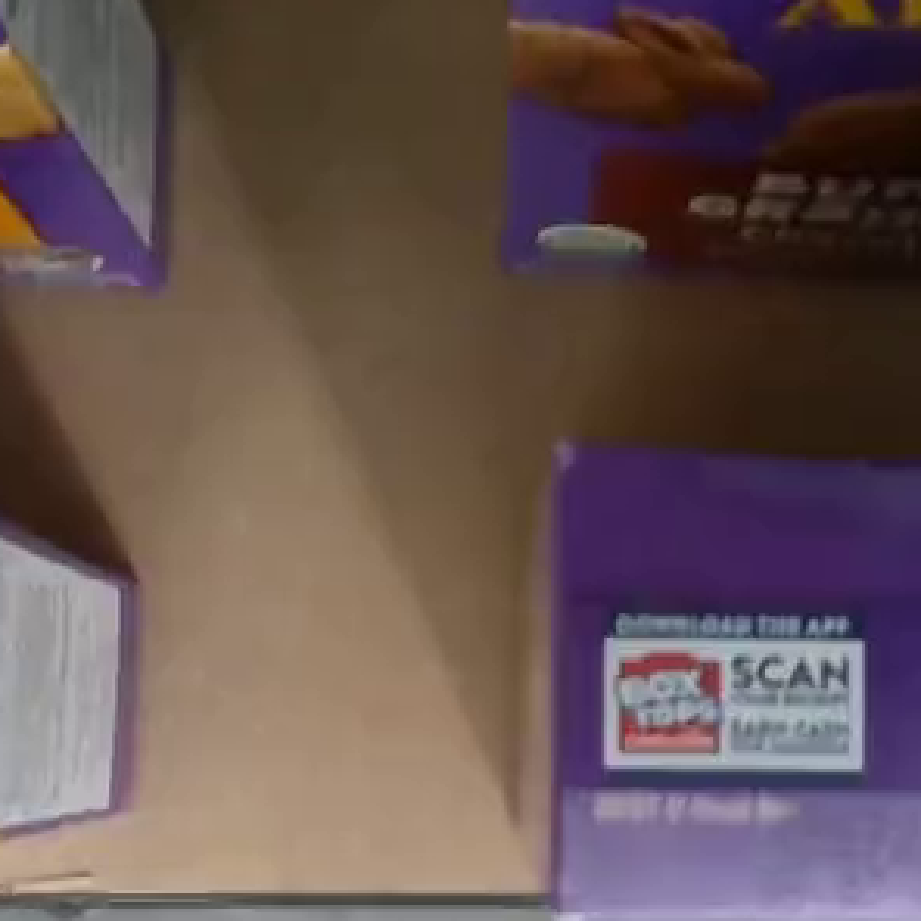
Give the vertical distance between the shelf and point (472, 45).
Around 0 mm.

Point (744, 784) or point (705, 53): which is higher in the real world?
Point (744, 784).

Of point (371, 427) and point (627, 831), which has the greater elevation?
Point (627, 831).

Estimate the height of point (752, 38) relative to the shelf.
Around 128 mm.

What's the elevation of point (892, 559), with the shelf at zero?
Around 201 mm.

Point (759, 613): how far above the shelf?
Around 201 mm.

